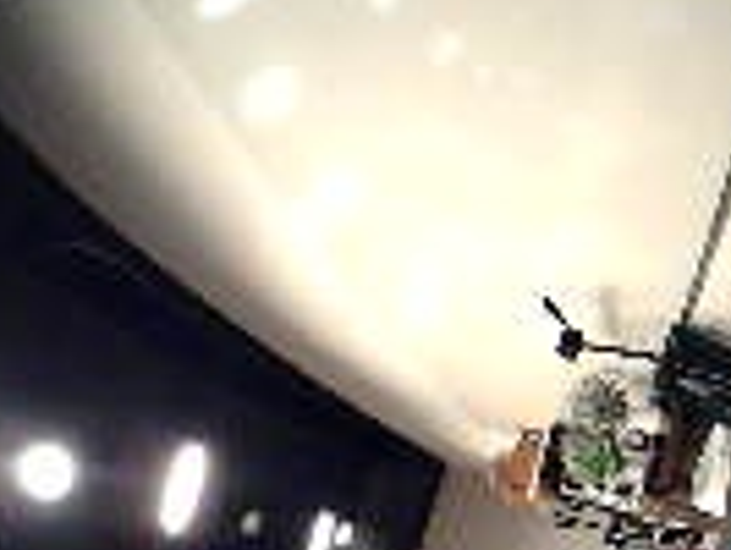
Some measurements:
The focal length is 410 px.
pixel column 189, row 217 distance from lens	2067 mm
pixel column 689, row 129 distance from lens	608 mm
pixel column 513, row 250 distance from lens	1192 mm
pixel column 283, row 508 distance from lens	4324 mm
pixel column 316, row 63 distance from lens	978 mm
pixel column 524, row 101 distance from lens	784 mm
